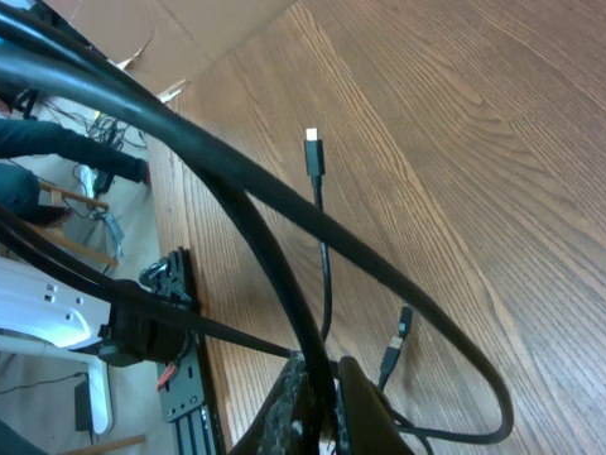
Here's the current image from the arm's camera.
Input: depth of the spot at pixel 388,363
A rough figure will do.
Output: About 43 cm
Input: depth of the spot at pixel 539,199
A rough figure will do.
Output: About 43 cm
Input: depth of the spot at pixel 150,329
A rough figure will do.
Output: About 51 cm
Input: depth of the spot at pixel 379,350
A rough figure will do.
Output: About 46 cm
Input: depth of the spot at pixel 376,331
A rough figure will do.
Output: About 47 cm
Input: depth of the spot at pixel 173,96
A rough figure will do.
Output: About 91 cm
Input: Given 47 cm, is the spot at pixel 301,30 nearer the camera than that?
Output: No
